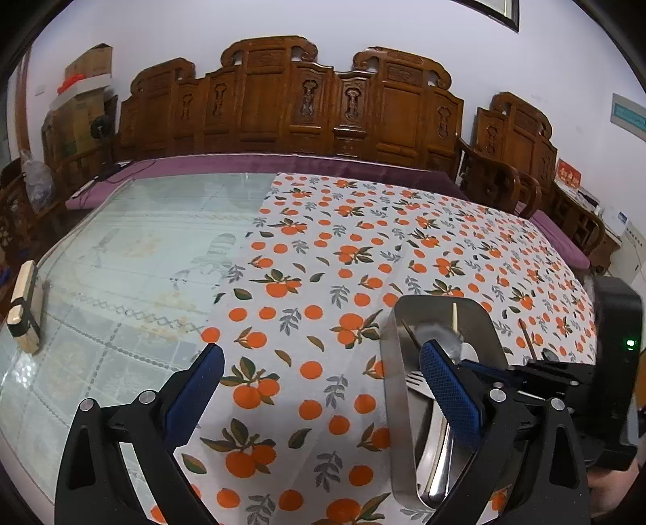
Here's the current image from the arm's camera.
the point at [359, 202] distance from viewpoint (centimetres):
51.2
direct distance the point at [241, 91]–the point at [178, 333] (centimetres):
129.2
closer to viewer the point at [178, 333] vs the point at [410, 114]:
point at [178, 333]
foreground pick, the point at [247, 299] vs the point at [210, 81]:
point at [247, 299]
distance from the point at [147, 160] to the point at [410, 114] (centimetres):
153.0
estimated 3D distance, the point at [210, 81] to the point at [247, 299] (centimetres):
137.2
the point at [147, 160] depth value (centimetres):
112.1
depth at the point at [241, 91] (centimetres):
98.7
